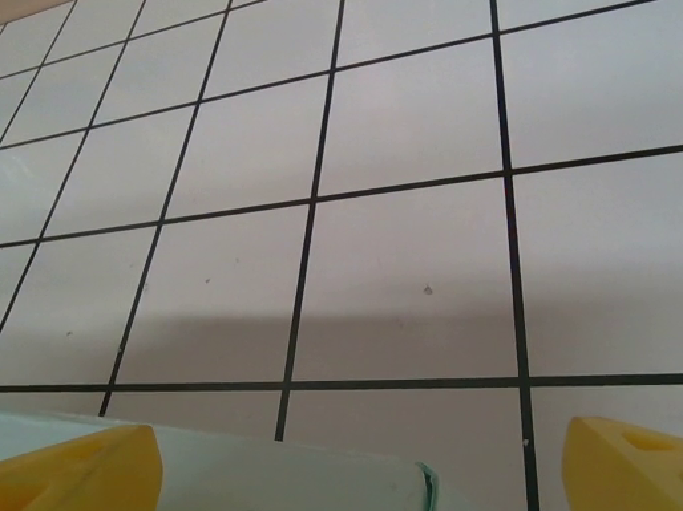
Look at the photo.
Estimate the distance between the camera and point (x=374, y=410). No need to be exact. Reply in plain English.
Answer:
About 21 cm.
Estimate the distance between the camera and point (x=461, y=477). No need to be exact. Reply in plain English.
Answer:
About 19 cm.
Estimate the distance between the camera and point (x=520, y=278). No need to be exact. Reply in plain English.
Answer:
About 22 cm.
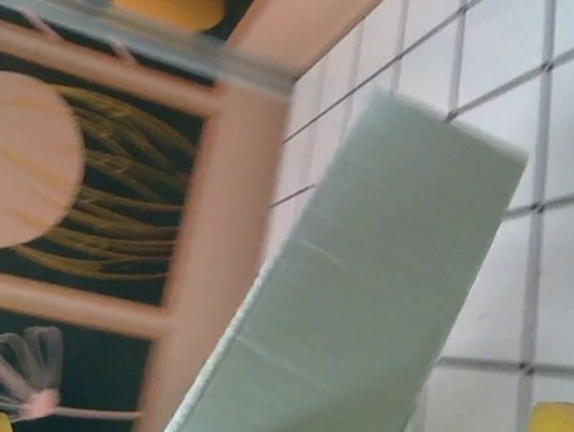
Estimate the distance between the camera and point (x=111, y=291). No need to be exact. Reply in plain English.
Answer:
About 83 cm.
Estimate the distance between the camera and point (x=165, y=368). No need to be exact. Reply in plain English.
Answer:
About 83 cm.
Estimate the distance between the camera and point (x=426, y=38). No need to be exact. Reply in plain English.
Answer:
About 57 cm.
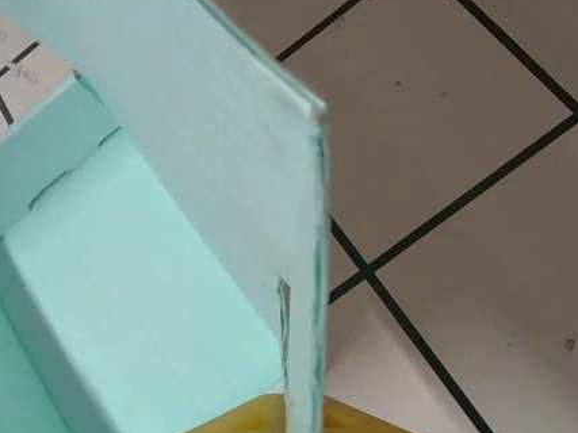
Estimate the distance between the camera and point (x=482, y=2). No need to be exact. Reply in plain English.
Answer:
About 22 cm.
Estimate the distance between the camera and point (x=370, y=363). No need to be exact. Reply in plain English.
Answer:
About 20 cm.
Estimate the distance between the camera and point (x=386, y=252). No need to be exact. Reply in plain English.
Answer:
About 21 cm.
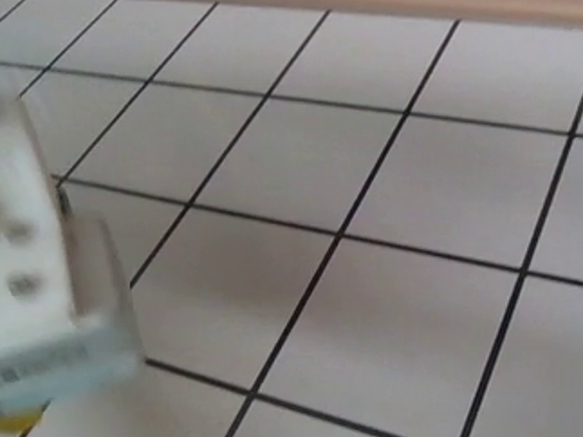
Estimate the distance between the camera and point (x=443, y=372). No need to be exact. Reply in plain English.
Answer:
About 31 cm.
Estimate the distance between the camera and point (x=475, y=11). No need to be exact. Reply in plain English.
Answer:
About 49 cm.
Estimate the distance between the camera and point (x=103, y=251). No need to be exact. Reply in plain English.
Answer:
About 18 cm.
